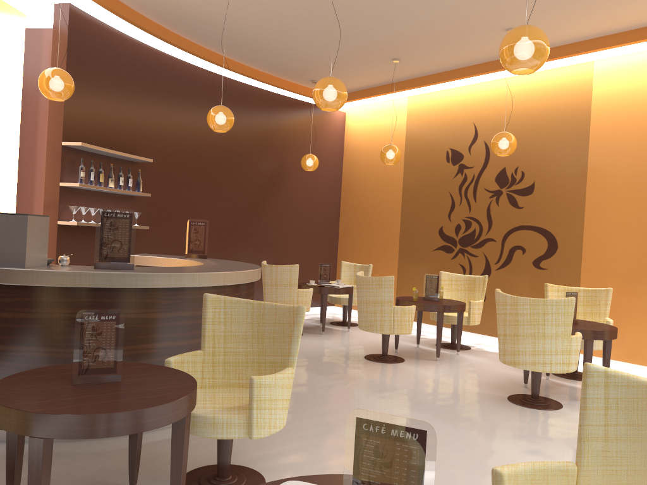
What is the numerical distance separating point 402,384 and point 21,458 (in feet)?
11.9

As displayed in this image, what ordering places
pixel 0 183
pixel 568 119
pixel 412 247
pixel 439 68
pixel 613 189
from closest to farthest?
pixel 0 183, pixel 613 189, pixel 568 119, pixel 439 68, pixel 412 247

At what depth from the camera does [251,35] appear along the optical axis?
738 centimetres

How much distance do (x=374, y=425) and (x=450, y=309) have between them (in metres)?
5.65

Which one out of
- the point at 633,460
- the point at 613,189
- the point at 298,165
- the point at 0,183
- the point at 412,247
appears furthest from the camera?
the point at 298,165

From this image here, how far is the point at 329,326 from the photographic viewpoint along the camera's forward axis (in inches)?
347

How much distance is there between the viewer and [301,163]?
9354 mm

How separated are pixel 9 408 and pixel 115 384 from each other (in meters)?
0.47

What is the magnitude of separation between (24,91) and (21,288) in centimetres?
455

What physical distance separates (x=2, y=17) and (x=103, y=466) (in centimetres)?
529

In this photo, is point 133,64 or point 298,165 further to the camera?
point 298,165

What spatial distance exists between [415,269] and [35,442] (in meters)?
7.62

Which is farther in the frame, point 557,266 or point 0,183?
point 557,266

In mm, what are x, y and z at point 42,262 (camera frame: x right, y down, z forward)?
(-1865, 132, 3721)

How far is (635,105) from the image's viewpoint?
6820mm

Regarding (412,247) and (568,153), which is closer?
(568,153)

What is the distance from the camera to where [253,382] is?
2.81 metres

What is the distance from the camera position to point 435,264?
353 inches

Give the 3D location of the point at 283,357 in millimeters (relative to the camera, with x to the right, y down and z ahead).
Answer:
(-233, 665, 3250)

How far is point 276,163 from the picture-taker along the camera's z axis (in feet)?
31.4

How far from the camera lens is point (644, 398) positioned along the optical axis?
1838 millimetres

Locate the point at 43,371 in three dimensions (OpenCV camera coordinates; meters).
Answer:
(-1.34, 0.62, 2.69)

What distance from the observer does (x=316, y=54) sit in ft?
26.2
